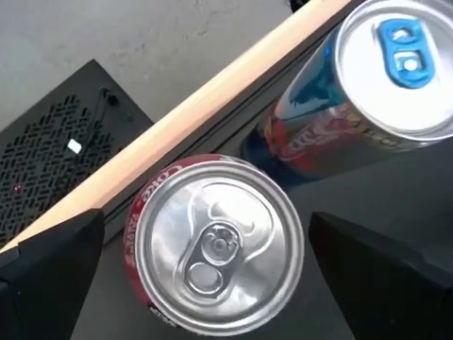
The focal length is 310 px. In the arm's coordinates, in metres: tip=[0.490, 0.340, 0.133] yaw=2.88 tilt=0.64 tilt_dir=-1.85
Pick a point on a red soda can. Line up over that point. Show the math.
Red soda can: pixel (212, 247)
Spot straight below the gripper: (209, 226)
Offset right in the picture ≈ -0.001 m
Offset up in the picture ≈ -0.009 m
Picture right, in the arm's axes = (cos(yaw), sin(yaw)) = (cos(2.88), sin(2.88)) = (-0.966, 0.259)
Picture up, in the arm's axes = (-sin(yaw), cos(yaw)) = (-0.259, -0.966)
Move = offset right · picture right + offset up · picture up = -0.001 · (-0.966, 0.259) + (-0.009) · (-0.259, -0.966) = (0.003, 0.008) m
New position = tip + move = (0.490, 0.340) + (0.003, 0.008) = (0.493, 0.348) m
Length of the move = √(0.003² + 0.008²) = 0.009 m
Lined up to begin with (within 0.02 m)? 0.009 < 0.02, so yes
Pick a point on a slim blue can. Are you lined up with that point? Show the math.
Slim blue can: pixel (395, 76)
Spot straight below the gripper: (209, 226)
Offset right in the picture ≈ 0.059 m
Offset up in the picture ≈ 0.044 m
Picture right, in the arm's axes = (cos(yaw), sin(yaw)) = (cos(2.88), sin(2.88)) = (-0.966, 0.259)
Picture up, in the arm's axes = (-sin(yaw), cos(yaw)) = (-0.259, -0.966)
Move = offset right · picture right + offset up · picture up = 0.059 · (-0.966, 0.259) + 0.044 · (-0.259, -0.966) = (-0.068, -0.027) m
New position = tip + move = (0.490, 0.340) + (-0.068, -0.027) = (0.422, 0.313) m
Length of the move = √((-0.068)² + (-0.027)²) = 0.073 m
Lined up (within 0.02 m)? 0.073 ≥ 0.02, so no
